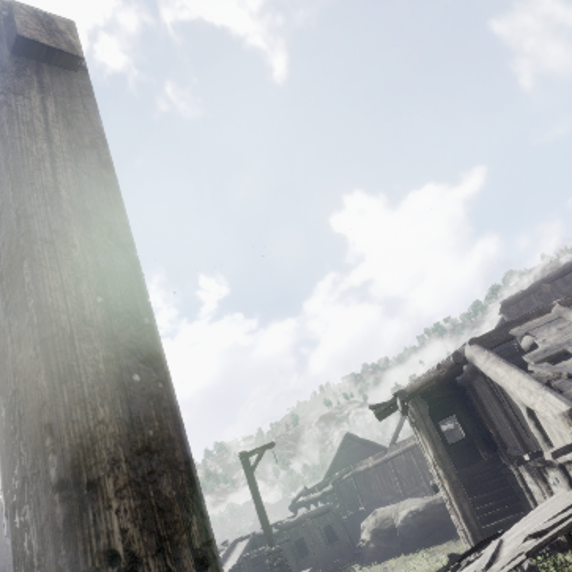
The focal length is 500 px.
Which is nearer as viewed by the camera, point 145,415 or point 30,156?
point 145,415

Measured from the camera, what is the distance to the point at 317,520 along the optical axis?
3243cm

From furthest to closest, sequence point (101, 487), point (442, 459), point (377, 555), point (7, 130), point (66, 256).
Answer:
point (377, 555) > point (442, 459) > point (7, 130) > point (66, 256) > point (101, 487)

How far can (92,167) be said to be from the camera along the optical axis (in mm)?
1298

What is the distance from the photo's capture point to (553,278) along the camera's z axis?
24572 mm

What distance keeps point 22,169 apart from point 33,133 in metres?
0.15

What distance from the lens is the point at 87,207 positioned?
121cm

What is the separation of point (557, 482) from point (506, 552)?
3429 mm

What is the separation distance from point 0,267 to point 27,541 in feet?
1.87

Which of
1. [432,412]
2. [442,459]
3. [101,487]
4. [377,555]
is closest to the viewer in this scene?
[101,487]

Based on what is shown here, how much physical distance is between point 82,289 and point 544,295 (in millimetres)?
26879

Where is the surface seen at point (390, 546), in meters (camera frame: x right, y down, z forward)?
(5.32, 13.55, 28.03)

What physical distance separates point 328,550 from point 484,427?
1783cm

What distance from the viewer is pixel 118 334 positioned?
107cm

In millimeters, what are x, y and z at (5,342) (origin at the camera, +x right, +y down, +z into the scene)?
(-606, 118, 1056)

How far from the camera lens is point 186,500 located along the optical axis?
98 centimetres

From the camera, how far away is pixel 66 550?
0.81 meters

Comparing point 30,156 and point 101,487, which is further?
point 30,156

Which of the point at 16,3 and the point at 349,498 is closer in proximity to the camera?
the point at 16,3

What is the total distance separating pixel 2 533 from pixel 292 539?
15897 millimetres

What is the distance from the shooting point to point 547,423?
35.9 ft

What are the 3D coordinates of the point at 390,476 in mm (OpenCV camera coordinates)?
(7573, 14087, 39500)

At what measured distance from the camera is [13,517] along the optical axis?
969 mm
